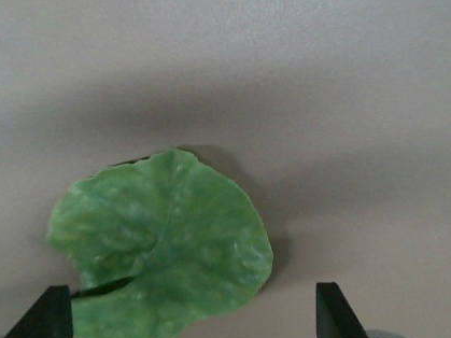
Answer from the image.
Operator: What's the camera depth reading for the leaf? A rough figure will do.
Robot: 9 inches
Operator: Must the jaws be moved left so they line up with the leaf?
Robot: yes
